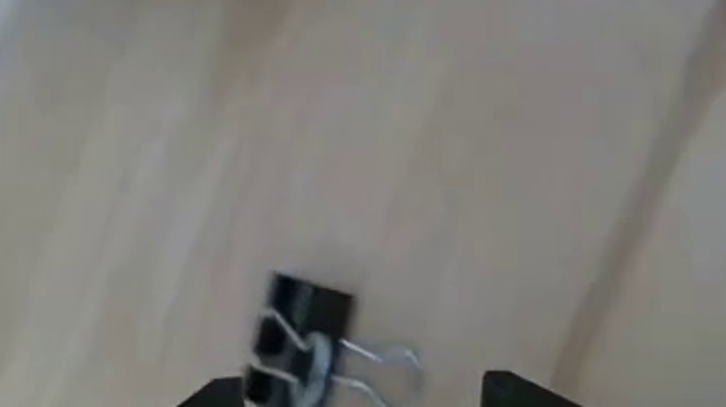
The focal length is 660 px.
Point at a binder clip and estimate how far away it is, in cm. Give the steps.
Location: (303, 345)
Endpoints: (255, 341), (420, 390)
Size in the image = √((420 - 255)² + (390 - 341)²) = 172 px
Real size ≈ 4.0 cm
Distance = focal length · real size / size in the image = 660 · 4.0 / 172 = 15.3 cm
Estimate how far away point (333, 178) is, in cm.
16.2
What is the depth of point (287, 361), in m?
0.152
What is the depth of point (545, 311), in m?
0.141
